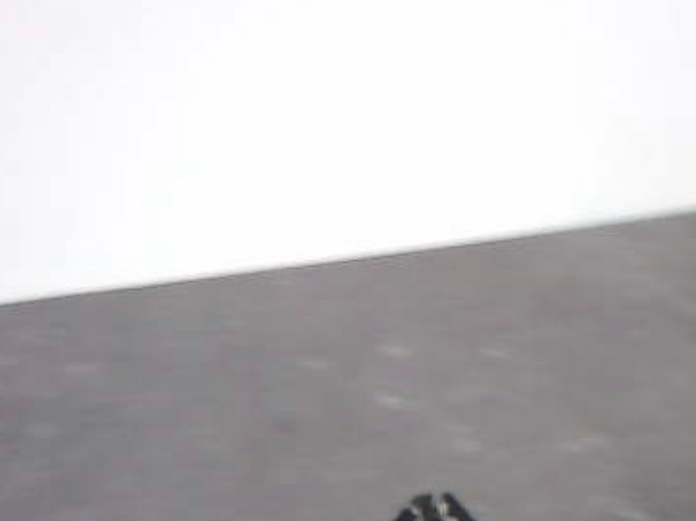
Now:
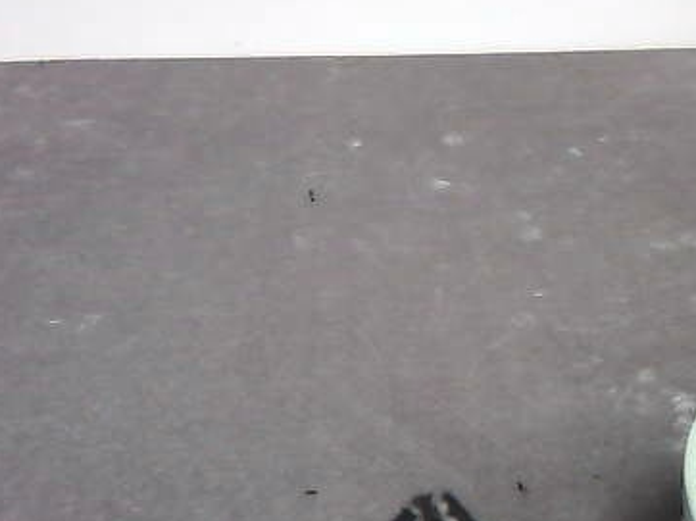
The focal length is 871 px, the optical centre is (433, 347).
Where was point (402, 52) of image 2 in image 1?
[344, 256]
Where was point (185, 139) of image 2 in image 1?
[168, 375]
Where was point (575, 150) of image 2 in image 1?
[492, 352]
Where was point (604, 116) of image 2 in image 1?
[516, 311]
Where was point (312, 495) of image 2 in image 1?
out of view
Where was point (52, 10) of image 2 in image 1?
[40, 258]
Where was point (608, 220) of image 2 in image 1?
[521, 425]
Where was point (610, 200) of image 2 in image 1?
[522, 404]
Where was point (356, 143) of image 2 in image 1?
[312, 363]
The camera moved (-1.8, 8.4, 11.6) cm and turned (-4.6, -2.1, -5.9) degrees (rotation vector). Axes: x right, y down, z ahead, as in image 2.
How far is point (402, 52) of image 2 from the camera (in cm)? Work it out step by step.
Same point in image 1: (344, 256)
Lens distortion: small
Without the rotation = (344, 256) rotated by (4.6, 2.1, 5.9) degrees = (389, 178)
Shift in y = 178 - 52 = 126 px
Pixels from centre = 178 - 347 = -169 px
Depth = (focal length * move down - pixels from centre * move ahead) / shift = (871 * 8.4 - (-169) * 11.6) / 126 = (7316.4 - (-1960.4)) / 126 = 9276.8 / 126 = 73.6 cm
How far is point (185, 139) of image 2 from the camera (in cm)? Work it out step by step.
Same point in image 1: (168, 375)
Lens distortion: small
Without the rotation = (168, 375) rotated by (4.6, 2.1, 5.9) degrees = (204, 280)
Shift in y = 280 - 139 = 141 px
Pixels from centre = 280 - 347 = -67 px
Depth = (focal length * move down - pixels from centre * move ahead) / shift = (871 * 8.4 - (-67) * 11.6) / 141 = (7316.4 - (-777.2)) / 141 = 8093.6 / 141 = 57.4 cm
